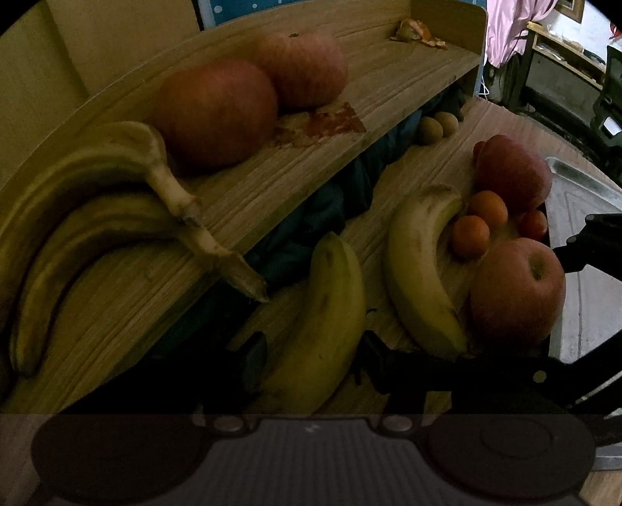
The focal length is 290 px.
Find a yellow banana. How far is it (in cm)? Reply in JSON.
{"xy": [316, 357], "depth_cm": 13.7}
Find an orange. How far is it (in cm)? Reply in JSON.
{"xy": [486, 204], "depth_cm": 17.2}
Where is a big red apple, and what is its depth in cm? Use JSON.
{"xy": [519, 285], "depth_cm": 12.1}
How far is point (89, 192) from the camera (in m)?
0.11
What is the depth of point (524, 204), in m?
0.17
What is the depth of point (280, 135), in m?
0.16
